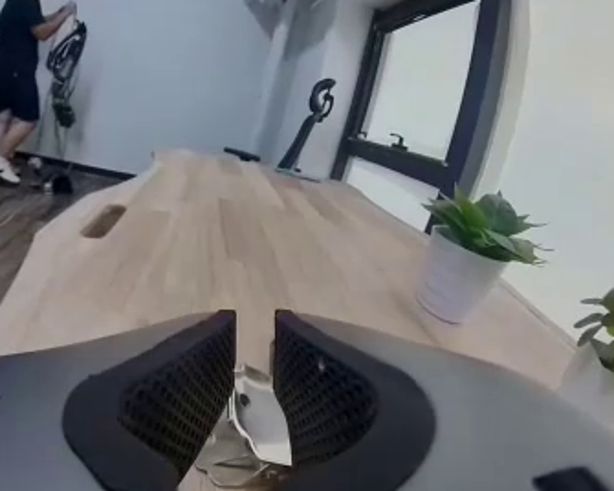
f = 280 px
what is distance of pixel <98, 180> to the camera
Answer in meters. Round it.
Approx. 1.96 meters
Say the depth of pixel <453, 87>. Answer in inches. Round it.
Approx. 38 inches
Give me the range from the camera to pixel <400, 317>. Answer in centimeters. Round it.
Approx. 34 centimeters
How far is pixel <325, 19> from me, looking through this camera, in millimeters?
Approx. 1443 millimeters
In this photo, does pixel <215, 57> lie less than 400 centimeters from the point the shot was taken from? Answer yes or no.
Yes
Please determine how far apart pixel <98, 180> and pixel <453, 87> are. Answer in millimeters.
Approx. 2649 millimeters
